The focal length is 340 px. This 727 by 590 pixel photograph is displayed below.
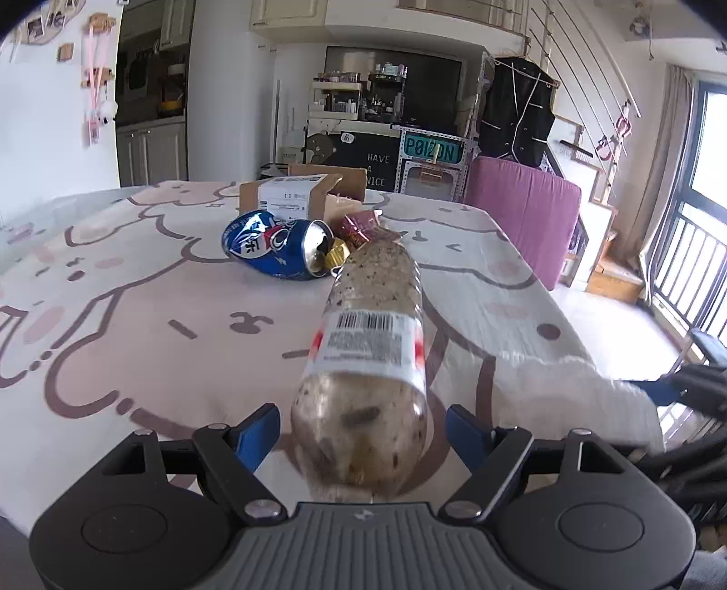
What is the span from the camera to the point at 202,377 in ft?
0.673

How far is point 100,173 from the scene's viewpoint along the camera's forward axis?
2.816ft

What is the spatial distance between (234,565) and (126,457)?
0.162ft

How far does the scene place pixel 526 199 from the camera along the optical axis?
1.700 metres

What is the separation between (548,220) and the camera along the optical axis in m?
1.747

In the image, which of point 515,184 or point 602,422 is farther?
point 515,184

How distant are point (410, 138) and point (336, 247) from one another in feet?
5.981

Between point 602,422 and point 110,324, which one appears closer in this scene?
point 602,422

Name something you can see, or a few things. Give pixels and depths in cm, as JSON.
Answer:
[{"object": "open cardboard box", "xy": [291, 200], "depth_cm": 34.7}, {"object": "worktop", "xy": [114, 318], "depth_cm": 24.2}, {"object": "pink upholstered seat", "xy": [521, 218], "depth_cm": 176.3}, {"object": "crushed blue can", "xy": [277, 248], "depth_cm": 29.1}, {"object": "plastic bottle", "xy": [368, 363], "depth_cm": 13.0}]

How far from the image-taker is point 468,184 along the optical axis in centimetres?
177.6

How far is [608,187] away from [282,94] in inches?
94.33

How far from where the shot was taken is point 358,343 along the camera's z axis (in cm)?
14.0

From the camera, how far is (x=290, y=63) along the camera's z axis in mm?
1841

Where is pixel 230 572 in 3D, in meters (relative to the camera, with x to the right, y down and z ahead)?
(-0.024, 0.043, 0.046)

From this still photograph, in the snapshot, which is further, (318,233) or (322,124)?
(322,124)

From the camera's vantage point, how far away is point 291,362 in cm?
22.7

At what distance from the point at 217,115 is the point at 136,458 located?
2.337 meters

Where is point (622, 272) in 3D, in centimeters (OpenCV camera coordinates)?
(204.3, -46.4, 207.3)
